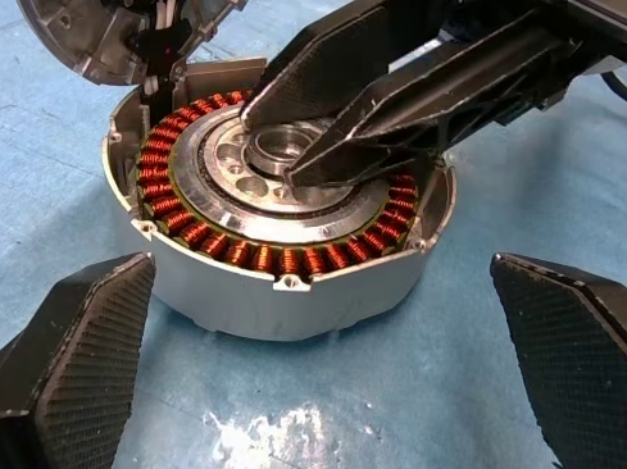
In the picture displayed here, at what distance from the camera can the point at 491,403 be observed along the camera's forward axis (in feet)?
0.419

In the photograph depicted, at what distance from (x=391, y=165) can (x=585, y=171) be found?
12.5cm

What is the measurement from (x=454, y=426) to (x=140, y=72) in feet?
0.396

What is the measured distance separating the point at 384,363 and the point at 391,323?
0.51 inches

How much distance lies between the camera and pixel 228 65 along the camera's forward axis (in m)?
0.159

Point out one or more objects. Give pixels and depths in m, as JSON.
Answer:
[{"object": "opened motor housing", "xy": [281, 238], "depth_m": 0.117}]

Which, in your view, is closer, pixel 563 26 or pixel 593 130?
pixel 563 26

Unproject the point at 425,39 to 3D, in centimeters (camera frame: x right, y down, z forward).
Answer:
(3.4, -6.0, 15.4)

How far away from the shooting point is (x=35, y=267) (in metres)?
0.128

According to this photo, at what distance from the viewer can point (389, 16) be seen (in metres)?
0.140

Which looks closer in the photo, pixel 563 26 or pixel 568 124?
pixel 563 26

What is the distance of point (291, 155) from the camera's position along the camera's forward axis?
13.4 centimetres

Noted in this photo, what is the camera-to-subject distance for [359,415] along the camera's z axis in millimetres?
118

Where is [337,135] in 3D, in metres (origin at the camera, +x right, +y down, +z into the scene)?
(0.006, -0.024, 0.120)

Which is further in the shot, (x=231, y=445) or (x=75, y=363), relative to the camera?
(x=231, y=445)

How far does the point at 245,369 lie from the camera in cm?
12.0

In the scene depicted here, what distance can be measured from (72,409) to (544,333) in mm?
75

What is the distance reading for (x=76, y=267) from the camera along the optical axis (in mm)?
130
